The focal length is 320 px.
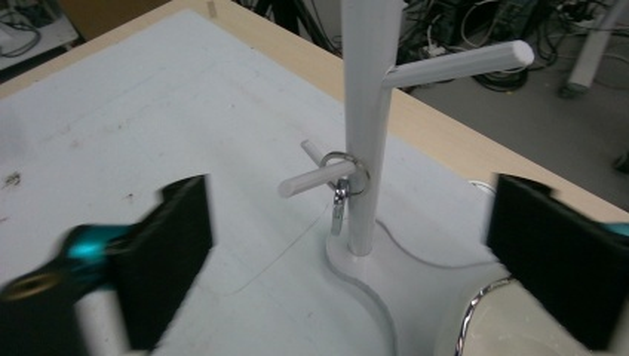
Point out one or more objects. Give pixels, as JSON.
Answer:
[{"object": "metal key ring", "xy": [344, 172]}]

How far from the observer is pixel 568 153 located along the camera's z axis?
113.9 cm

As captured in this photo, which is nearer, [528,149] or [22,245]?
[22,245]

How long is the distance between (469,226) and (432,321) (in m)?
0.091

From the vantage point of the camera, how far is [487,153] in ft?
1.098

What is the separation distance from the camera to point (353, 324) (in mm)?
242

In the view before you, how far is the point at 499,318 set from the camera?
16.8 centimetres

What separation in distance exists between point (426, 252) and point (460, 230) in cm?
3.8

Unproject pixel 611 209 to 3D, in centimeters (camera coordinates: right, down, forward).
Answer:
(25.8, 2.7, 27.6)

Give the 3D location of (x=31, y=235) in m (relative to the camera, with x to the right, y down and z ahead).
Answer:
(-0.284, 0.057, 0.322)

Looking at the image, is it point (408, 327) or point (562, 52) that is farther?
point (562, 52)

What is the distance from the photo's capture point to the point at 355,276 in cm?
25.0

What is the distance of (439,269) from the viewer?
24.8 centimetres

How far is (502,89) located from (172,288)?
1573mm

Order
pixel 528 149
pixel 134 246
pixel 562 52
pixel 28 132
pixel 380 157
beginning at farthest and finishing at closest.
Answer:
pixel 562 52 > pixel 528 149 > pixel 28 132 > pixel 380 157 > pixel 134 246

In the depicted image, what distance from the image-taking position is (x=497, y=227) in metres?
0.091

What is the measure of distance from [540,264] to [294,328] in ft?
0.673

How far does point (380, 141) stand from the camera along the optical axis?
15.0 centimetres
